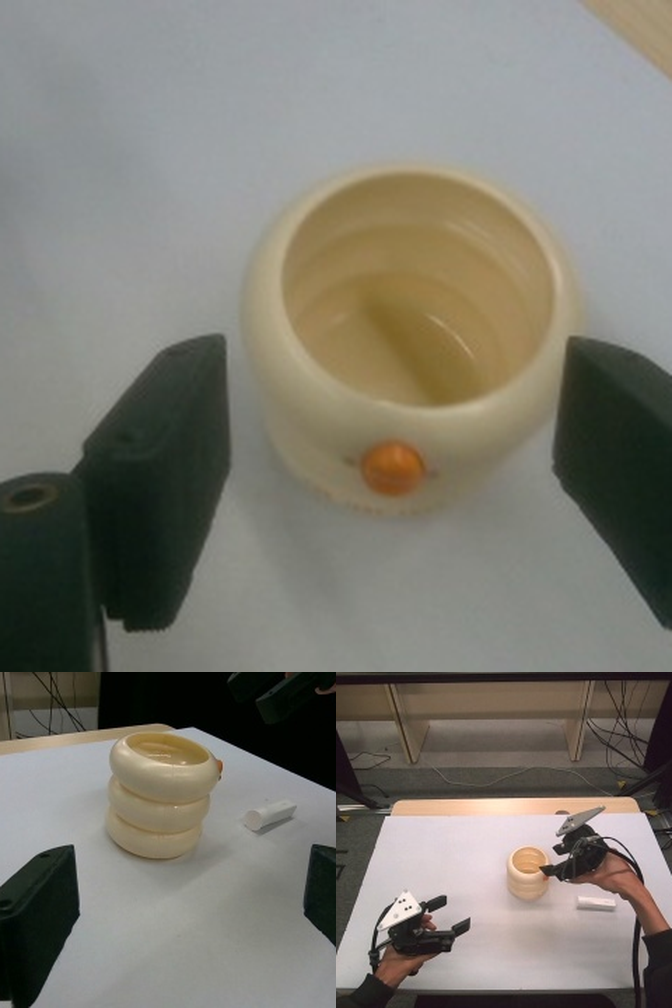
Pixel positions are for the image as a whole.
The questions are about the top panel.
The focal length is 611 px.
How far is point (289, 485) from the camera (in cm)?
25.2
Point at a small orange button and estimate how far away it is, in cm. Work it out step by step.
Pixel: (390, 465)
Endpoints: (359, 467), (424, 467)
Apparent span = 424 − 359 = 65 px
Actual span ≈ 1.7 cm
Distance from the camera = focal length × actual span ÷ apparent span = 611 × 1.7 ÷ 65 = 16.0 cm
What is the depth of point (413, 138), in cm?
33.3
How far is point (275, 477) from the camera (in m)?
0.253
